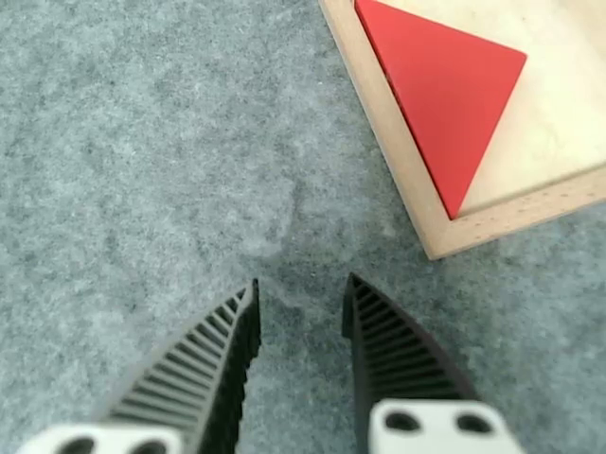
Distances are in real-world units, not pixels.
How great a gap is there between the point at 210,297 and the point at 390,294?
0.185ft

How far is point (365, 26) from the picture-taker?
14.3cm

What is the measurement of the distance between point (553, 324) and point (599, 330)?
0.013 metres

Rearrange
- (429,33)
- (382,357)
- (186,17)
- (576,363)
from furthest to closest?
1. (186,17)
2. (429,33)
3. (576,363)
4. (382,357)

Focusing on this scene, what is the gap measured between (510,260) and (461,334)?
0.026 metres

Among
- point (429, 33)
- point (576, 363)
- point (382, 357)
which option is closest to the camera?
point (382, 357)

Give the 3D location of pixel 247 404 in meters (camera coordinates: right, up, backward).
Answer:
(-0.016, -0.052, -0.128)

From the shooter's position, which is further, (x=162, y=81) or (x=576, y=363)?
(x=162, y=81)

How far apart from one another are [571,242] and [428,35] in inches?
3.08

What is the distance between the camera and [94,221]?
0.485 feet

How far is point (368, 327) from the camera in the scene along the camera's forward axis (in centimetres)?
10.2

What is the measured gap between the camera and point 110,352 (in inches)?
5.42

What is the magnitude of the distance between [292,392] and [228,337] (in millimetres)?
41

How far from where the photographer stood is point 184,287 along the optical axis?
0.455 ft

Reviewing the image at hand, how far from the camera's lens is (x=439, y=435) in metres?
0.067

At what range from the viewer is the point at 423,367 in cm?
8.7

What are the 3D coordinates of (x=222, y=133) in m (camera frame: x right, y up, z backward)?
(-0.027, 0.033, -0.148)

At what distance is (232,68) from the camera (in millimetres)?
153

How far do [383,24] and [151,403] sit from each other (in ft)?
0.427

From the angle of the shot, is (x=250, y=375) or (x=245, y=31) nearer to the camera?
(x=250, y=375)

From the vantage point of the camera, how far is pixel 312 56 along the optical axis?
150 millimetres

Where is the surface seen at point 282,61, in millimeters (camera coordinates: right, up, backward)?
(-7, 59, -151)

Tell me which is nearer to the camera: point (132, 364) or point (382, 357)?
point (382, 357)
